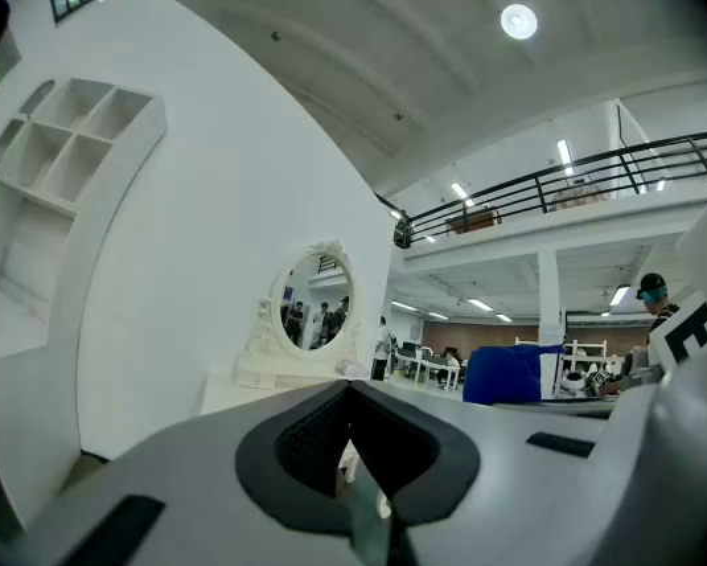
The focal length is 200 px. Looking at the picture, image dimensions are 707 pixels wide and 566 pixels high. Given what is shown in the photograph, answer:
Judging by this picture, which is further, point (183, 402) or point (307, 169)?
point (307, 169)

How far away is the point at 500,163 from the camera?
3.26m

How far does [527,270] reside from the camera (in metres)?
2.53

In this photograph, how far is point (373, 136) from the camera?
3.88 m

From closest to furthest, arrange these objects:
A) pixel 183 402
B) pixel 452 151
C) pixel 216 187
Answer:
pixel 183 402
pixel 216 187
pixel 452 151

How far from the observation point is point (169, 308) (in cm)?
66.6

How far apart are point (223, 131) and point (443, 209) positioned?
3692 mm

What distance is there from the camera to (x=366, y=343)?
1.26m

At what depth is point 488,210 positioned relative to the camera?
9.078 feet

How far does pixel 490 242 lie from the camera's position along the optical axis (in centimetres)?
244.6

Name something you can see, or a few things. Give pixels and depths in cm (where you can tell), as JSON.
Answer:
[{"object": "white vanity mirror", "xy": [313, 299]}, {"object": "black railing", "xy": [609, 172]}, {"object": "white dressing table", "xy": [242, 390], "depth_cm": 68.2}, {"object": "blue cloth", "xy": [513, 374]}, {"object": "big white wall", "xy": [213, 212], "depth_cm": 79.7}]

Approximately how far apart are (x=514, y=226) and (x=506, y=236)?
0.529ft

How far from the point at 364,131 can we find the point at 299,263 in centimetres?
425.7

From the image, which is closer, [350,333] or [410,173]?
[350,333]

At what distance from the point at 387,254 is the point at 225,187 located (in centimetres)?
112.7

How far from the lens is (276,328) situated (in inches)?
36.58

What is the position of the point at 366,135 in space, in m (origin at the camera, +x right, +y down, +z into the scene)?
(0.314, -3.298, 3.839)

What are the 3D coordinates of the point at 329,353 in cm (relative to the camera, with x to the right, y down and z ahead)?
(-13.4, 40.3, 108.9)
